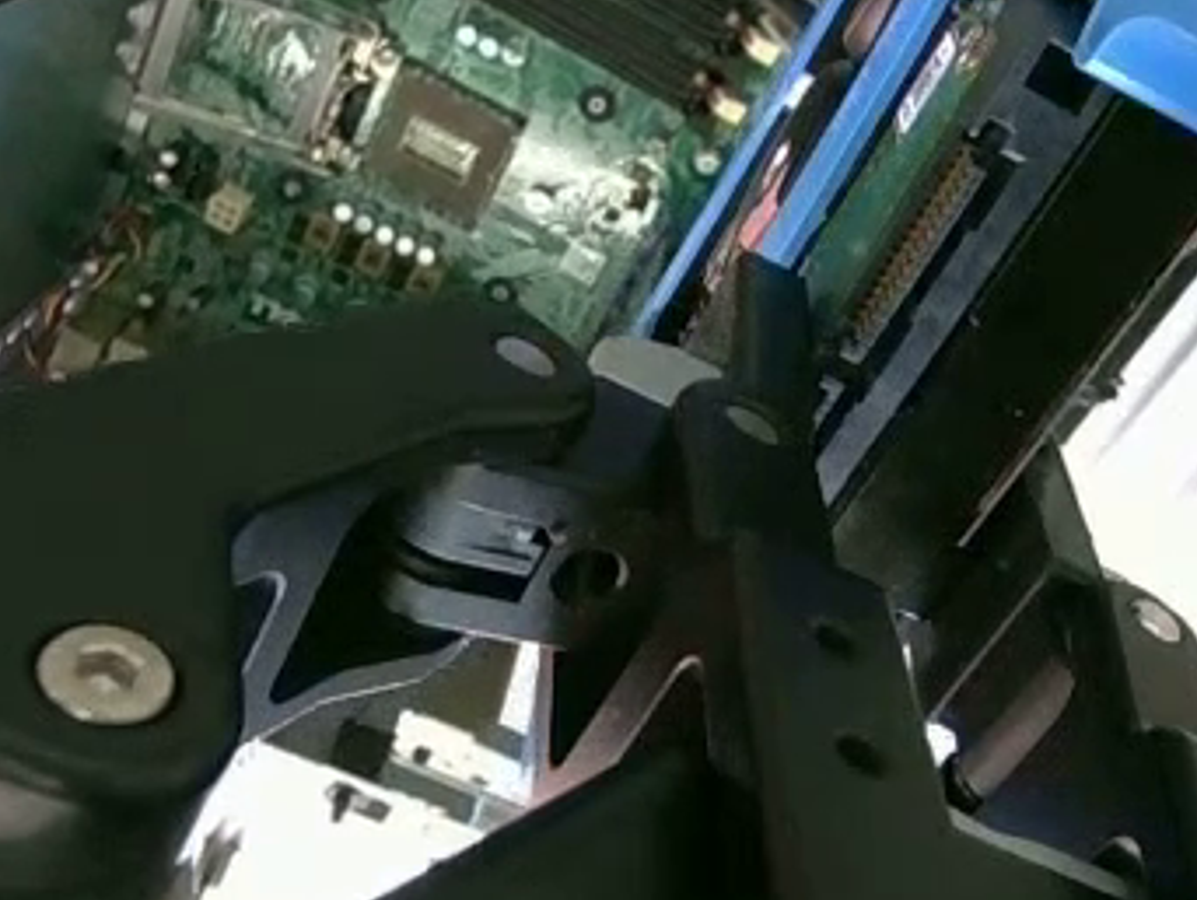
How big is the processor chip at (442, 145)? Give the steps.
Physical span ≈ 4.1 cm
Edge pixels: (382, 116), (501, 175)
Span in pixels = √((501 - 382)² + (175 - 116)²) = 133 px
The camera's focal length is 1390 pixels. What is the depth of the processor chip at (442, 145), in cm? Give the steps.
Depth = focal length · physical span / span in pixels = 1390 · 4.1 / 133 = 42.8 cm
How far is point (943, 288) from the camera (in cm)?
13.1
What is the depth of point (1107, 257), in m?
0.126
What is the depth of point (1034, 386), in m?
0.134
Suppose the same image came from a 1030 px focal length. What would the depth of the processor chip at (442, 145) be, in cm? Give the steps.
Depth = focal length · physical span / span in pixels = 1030 · 4.1 / 133 = 31.8 cm
